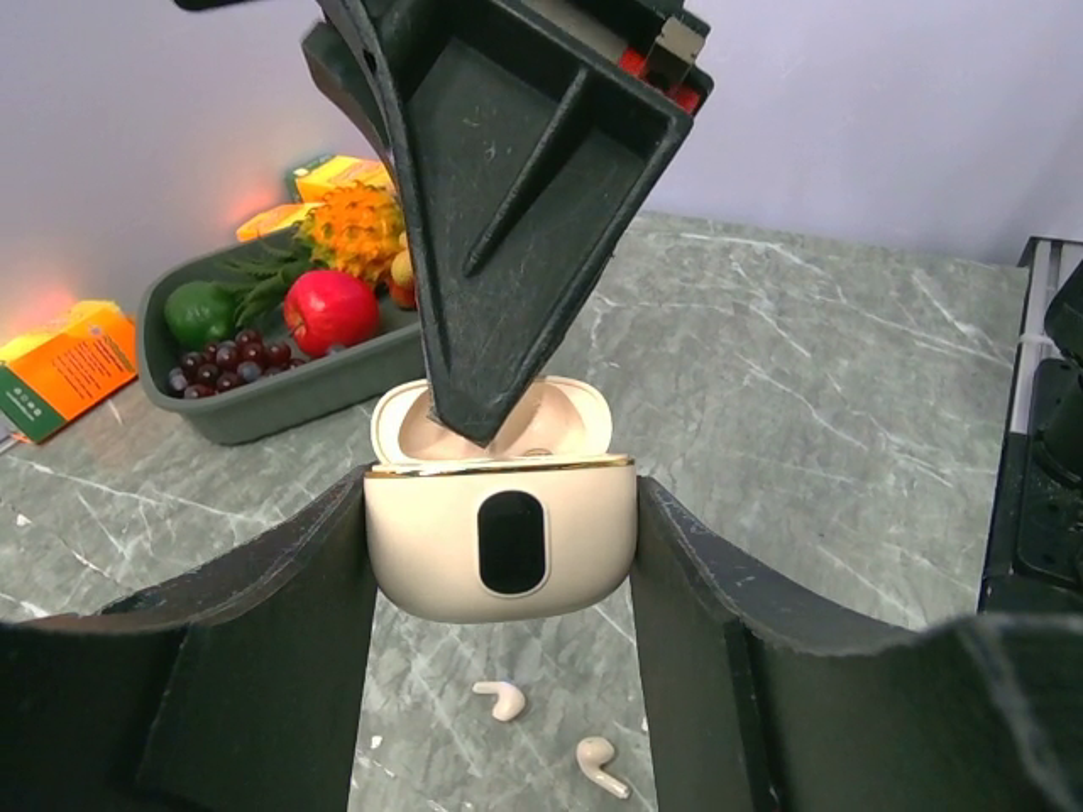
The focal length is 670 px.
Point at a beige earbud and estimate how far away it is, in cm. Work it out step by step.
Position in the image: (510, 706)
Opposite edges: (490, 682), (517, 716)
Size in pixels = √((517 − 490)² + (716 − 682)²) = 43 px
Actual size ≈ 2.3 cm
Depth = focal length × actual size / size in pixels = 670 × 2.3 / 43 = 35.8 cm
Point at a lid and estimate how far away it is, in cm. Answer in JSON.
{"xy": [562, 418], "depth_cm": 14.7}
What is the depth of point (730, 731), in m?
0.07
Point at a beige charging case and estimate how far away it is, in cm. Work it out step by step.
Position in the image: (513, 528)
Opposite edges: (366, 504), (635, 497)
Size in pixels = √((635 − 366)² + (504 − 497)²) = 269 px
Actual size ≈ 5.1 cm
Depth = focal length × actual size / size in pixels = 670 × 5.1 / 269 = 12.7 cm
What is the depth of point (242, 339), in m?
0.55
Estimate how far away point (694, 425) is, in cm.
48.9
